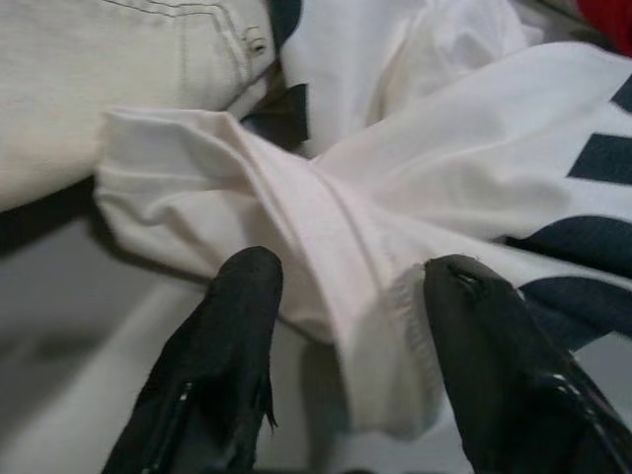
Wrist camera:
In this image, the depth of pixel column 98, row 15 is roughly 5.0 inches.
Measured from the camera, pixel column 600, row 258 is 4.3 inches away.
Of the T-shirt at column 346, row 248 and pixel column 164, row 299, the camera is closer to the T-shirt at column 346, row 248.
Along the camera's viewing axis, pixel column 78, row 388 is 4.4 inches out.
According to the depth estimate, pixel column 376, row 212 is 4.7 inches from the camera.
